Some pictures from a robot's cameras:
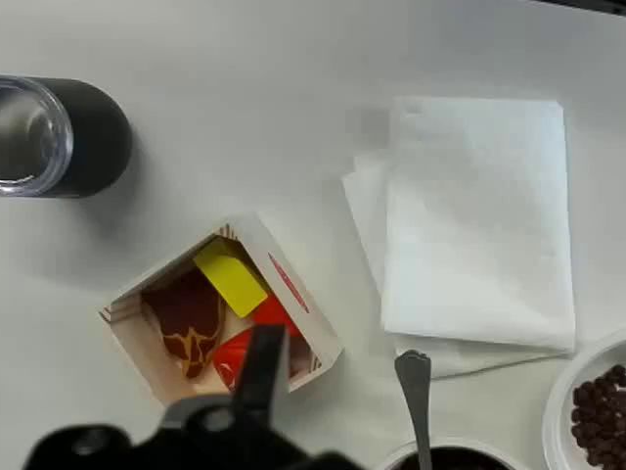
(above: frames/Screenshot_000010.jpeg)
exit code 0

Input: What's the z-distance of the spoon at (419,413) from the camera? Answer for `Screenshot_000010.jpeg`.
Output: 546 millimetres.
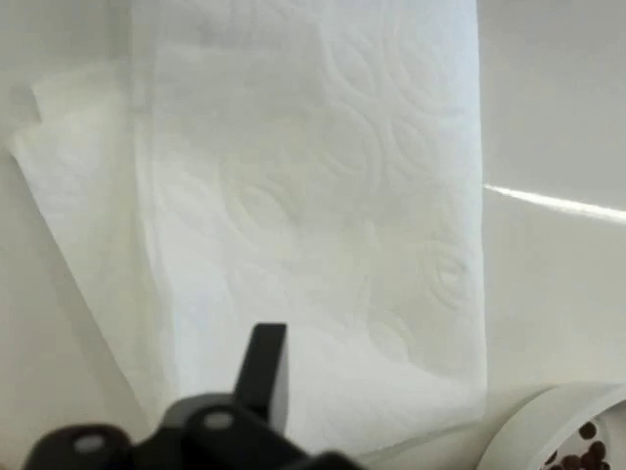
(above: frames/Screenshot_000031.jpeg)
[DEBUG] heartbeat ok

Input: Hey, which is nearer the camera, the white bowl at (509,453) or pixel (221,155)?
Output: Pixel (221,155).
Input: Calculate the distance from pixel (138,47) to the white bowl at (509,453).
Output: 219 millimetres.
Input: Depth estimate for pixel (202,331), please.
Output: 264 millimetres.
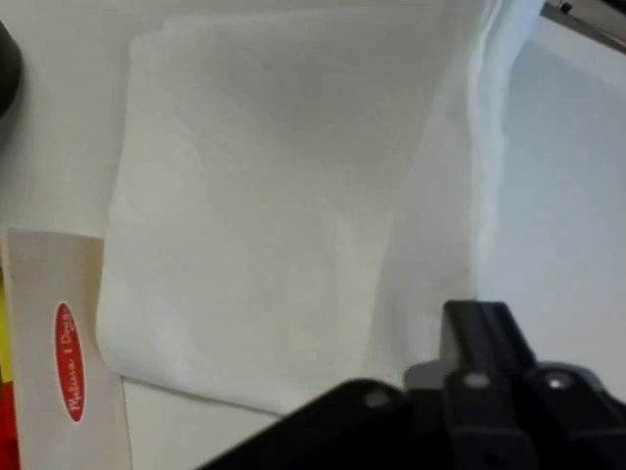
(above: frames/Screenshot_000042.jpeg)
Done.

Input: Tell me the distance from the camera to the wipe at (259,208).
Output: 335 millimetres.
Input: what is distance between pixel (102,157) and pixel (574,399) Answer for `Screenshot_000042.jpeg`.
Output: 321 millimetres.
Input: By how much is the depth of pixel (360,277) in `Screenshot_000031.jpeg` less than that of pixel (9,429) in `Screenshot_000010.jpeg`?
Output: 372 millimetres.
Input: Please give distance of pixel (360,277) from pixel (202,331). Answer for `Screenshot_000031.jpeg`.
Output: 63 millimetres.
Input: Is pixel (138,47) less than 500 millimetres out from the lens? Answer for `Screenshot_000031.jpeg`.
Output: Yes.
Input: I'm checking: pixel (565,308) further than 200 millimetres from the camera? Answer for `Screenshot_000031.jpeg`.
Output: Yes.
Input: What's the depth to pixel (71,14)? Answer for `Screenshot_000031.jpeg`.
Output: 227 millimetres.
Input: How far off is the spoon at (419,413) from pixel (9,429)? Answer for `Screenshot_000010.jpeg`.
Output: 370 millimetres.
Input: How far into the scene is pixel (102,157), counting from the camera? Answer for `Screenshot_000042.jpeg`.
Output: 391 millimetres.
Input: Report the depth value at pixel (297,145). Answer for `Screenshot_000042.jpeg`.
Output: 330 millimetres.
